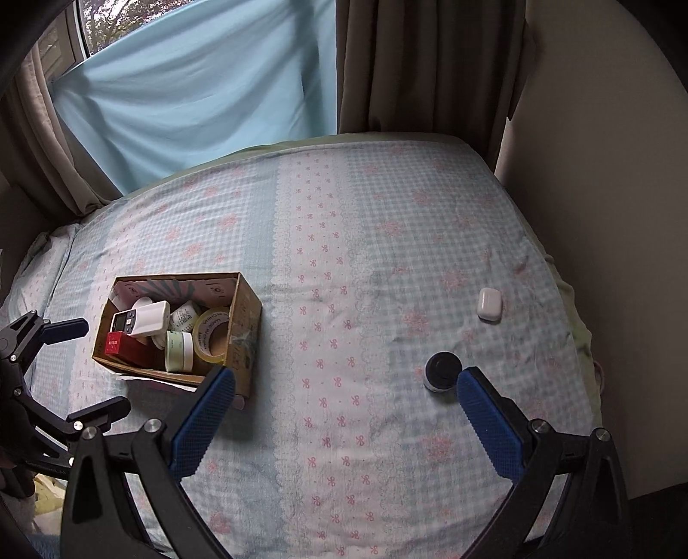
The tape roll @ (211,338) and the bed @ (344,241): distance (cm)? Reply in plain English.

I get 30.6 cm.

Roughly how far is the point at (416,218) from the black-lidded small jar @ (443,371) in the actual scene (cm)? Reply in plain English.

Close to 32.0 cm.

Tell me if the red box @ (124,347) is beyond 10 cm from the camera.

yep

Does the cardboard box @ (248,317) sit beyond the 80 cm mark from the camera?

nope

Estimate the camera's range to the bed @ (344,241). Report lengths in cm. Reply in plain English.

The depth is 50.1 cm.

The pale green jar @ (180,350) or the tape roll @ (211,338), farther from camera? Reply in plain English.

That's the tape roll.

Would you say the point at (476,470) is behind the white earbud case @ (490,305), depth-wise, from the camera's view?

nope

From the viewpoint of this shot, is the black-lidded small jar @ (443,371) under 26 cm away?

nope

